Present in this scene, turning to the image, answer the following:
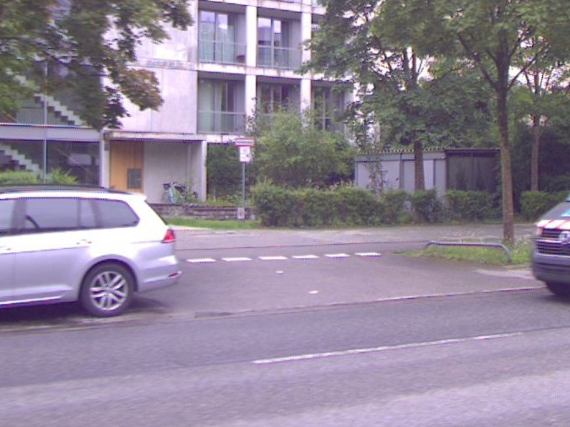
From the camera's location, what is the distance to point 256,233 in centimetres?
1842

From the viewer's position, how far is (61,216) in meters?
9.68

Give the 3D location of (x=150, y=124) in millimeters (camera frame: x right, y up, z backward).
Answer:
(-5810, 3736, -35955)

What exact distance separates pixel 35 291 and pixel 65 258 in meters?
0.49

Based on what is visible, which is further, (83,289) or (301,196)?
(301,196)

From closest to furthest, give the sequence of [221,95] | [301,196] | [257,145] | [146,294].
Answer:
[146,294] → [301,196] → [257,145] → [221,95]

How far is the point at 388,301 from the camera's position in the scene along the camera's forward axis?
1053 centimetres

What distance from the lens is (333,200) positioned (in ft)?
75.7

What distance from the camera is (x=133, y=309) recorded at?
9971mm

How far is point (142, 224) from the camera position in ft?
33.4

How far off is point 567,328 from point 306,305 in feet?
10.3

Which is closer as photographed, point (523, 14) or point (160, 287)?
point (160, 287)

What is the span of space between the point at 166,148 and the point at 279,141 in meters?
9.93

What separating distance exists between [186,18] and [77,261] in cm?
424

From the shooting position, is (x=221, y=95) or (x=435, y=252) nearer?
(x=435, y=252)

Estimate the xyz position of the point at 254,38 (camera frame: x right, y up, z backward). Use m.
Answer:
(-1.46, 8.09, -39.53)

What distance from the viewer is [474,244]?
649 inches

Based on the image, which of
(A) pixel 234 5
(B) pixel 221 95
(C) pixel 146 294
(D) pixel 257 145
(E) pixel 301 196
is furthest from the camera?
(B) pixel 221 95

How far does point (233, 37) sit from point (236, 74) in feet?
6.47

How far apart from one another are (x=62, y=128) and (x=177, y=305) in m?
25.5

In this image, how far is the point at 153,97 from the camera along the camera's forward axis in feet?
42.7

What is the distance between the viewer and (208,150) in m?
35.4

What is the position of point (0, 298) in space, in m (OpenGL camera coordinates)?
(-3.19, -0.91, -9.42)
